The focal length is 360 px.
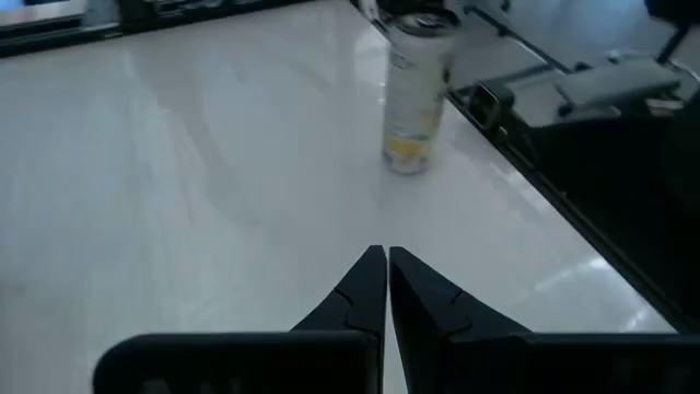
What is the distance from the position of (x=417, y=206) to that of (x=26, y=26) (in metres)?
0.698

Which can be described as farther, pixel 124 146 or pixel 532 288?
pixel 124 146

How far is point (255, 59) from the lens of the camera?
0.552m

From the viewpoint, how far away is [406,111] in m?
0.330

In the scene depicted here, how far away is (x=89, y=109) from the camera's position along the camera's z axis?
1.550ft

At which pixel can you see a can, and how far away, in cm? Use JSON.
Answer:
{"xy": [413, 93], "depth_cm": 31.6}

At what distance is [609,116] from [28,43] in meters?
0.853

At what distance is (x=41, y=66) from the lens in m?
0.535

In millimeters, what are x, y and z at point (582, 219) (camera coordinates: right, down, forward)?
(229, 19, 352)

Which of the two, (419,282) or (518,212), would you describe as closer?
(419,282)

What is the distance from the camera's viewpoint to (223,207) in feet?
1.204

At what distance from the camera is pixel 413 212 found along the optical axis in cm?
36.0

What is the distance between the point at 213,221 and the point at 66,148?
23.5 centimetres

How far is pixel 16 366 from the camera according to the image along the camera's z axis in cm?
26.6

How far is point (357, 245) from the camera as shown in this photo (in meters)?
0.334

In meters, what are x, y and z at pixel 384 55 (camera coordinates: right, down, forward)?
(0.049, -0.230, 0.560)

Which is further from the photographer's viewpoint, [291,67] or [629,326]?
[291,67]

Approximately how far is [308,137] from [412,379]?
383 millimetres
